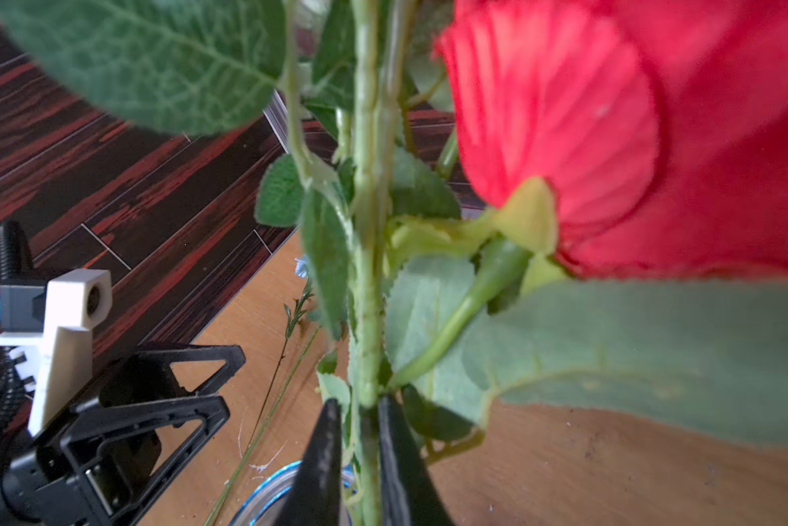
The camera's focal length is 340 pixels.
Tell me the along-axis distance from the gripper's tips to the stem near <246, 457>. Roughly is fine.
8 in
You're looking through the wrist camera. How would you move to aim straight at the red rose? Roughly is fine.
2 in to the right / 3 in up
Does the stem near <246, 457> lie left or right of the jaws?
left
